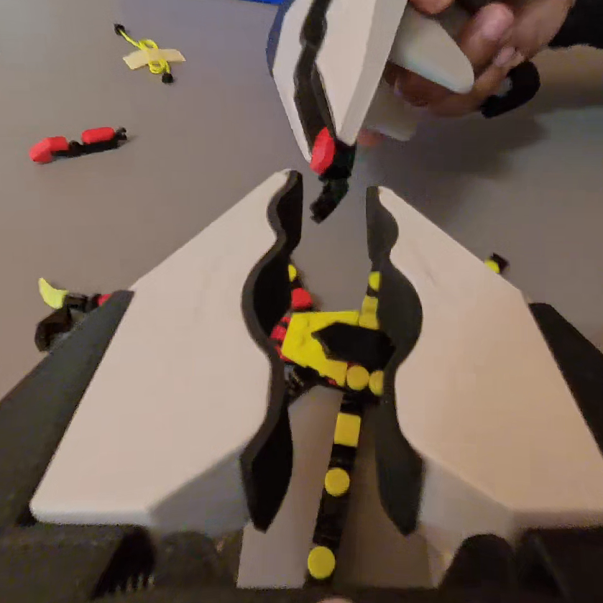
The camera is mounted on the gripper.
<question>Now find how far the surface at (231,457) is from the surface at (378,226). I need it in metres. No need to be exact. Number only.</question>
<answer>0.07</answer>
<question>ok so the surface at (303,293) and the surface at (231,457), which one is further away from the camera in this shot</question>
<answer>surface at (303,293)</answer>
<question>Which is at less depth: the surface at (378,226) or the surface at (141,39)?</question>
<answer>surface at (378,226)</answer>
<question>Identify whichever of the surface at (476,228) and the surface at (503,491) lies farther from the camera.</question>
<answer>surface at (476,228)</answer>
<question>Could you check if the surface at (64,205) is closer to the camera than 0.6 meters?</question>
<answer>Yes.</answer>
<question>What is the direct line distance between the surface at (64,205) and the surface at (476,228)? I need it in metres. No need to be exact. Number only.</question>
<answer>0.20</answer>
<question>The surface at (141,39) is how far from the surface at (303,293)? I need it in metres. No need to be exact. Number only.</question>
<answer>0.24</answer>
